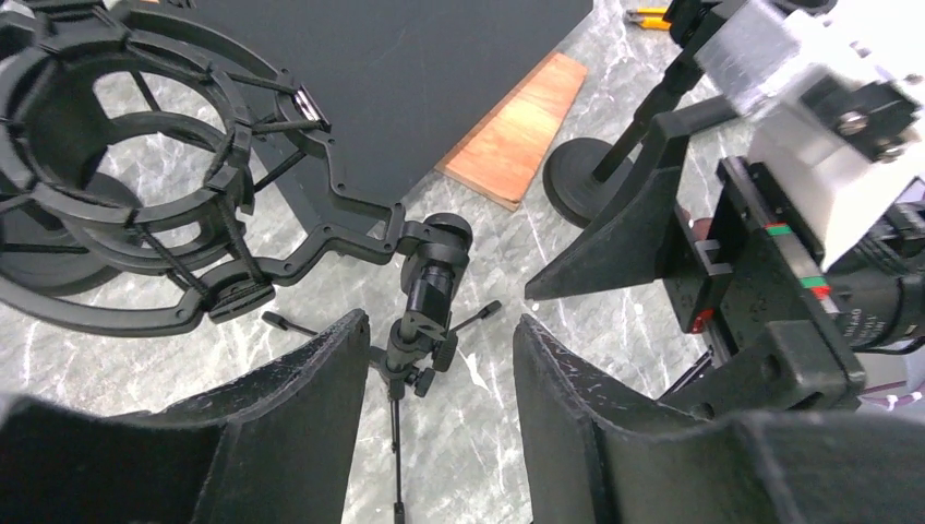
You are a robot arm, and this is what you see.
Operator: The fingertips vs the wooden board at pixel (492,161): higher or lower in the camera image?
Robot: Lower.
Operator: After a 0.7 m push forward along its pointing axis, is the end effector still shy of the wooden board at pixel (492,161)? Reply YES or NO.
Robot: NO.
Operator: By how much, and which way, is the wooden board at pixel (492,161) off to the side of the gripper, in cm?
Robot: 3.5 to the right
